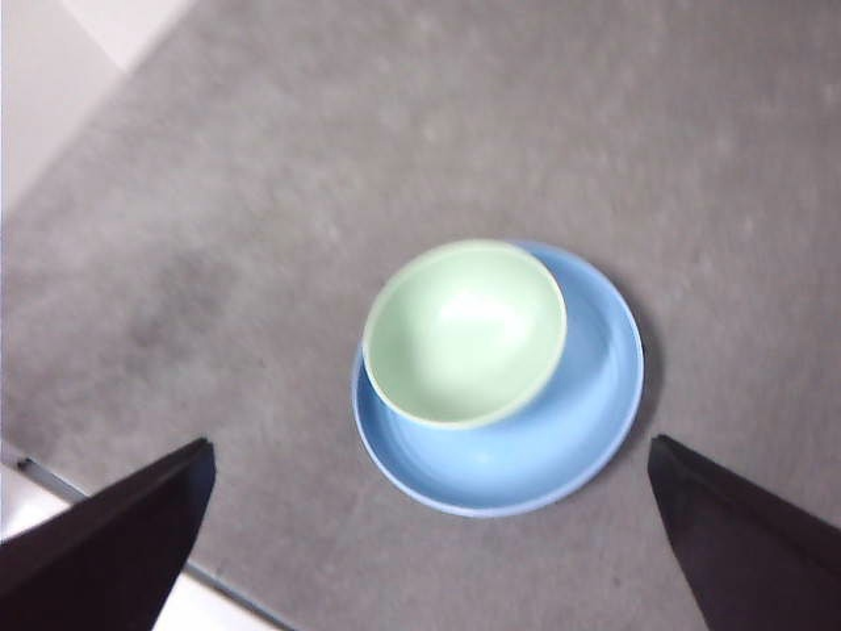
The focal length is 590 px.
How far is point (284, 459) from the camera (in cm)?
44.4
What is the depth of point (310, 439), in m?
0.445
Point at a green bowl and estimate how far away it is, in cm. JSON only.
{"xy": [465, 327], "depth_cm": 44.8}
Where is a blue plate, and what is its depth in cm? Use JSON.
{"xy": [515, 466], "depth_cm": 38.6}
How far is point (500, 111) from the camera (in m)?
0.548
